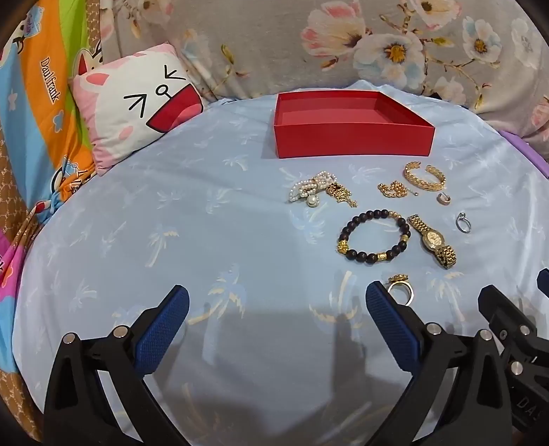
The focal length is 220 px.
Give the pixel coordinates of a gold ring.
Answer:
[400, 290]

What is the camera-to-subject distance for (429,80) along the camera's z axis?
41.3 cm

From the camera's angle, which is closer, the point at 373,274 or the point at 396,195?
the point at 373,274

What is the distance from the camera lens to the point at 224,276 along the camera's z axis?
0.535ft

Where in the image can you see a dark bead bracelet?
[374,236]

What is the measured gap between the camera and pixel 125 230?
0.729ft

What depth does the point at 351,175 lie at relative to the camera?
242 millimetres

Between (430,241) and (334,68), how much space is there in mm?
560

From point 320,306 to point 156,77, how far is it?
2.036 feet

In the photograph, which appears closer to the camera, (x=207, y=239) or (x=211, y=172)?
(x=207, y=239)

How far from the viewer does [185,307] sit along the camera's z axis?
0.106 m

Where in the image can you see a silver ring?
(463, 222)

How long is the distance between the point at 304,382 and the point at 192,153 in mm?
374

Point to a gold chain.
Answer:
(393, 190)

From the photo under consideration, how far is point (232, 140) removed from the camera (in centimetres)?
37.0

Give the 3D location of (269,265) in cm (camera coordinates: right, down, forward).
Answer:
(-0.4, 3.3, 16.6)

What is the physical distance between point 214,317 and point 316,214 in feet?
0.415

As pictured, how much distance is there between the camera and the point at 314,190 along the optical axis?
0.217 meters

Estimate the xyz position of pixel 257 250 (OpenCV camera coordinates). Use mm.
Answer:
(-14, 23, 178)

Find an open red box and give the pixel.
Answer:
(353, 139)

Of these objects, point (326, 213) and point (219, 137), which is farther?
point (219, 137)

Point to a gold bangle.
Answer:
(425, 176)

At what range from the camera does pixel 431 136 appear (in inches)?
9.40
